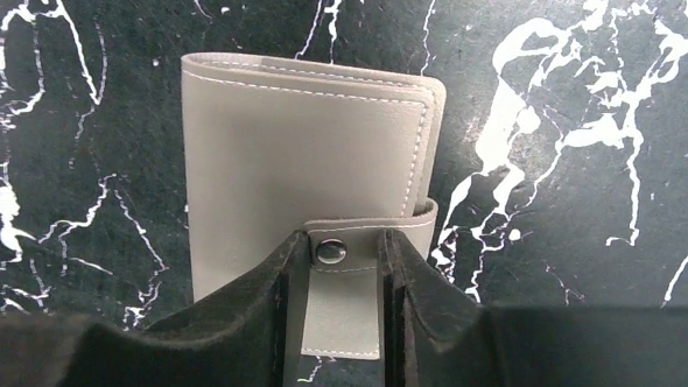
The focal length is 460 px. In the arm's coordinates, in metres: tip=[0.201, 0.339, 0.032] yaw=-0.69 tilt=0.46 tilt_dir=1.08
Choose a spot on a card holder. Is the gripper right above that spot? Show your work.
Card holder: at (317, 148)
Spot straight below the gripper: (344, 239)
Gap right in the picture ≈ -0.008 m
Gap up in the picture ≈ 0.030 m
Picture right, in the arm's axes = (cos(yaw), sin(yaw)) = (cos(-0.69), sin(-0.69)) = (0.771, -0.637)
Picture up, in the arm's axes = (-sin(yaw), cos(yaw)) = (0.637, 0.771)
Move = gap right * picture right + gap up * picture up = -0.008 * (0.771, -0.637) + 0.030 * (0.637, 0.771) = (0.013, 0.028) m
New position = tip + move = (0.201, 0.339) + (0.013, 0.028) = (0.214, 0.367) m
Distance to move = sqrt(0.013^2 + 0.028^2) = 0.031 m
Lined up (within 0.02 m)? 0.031 >= 0.02, so no
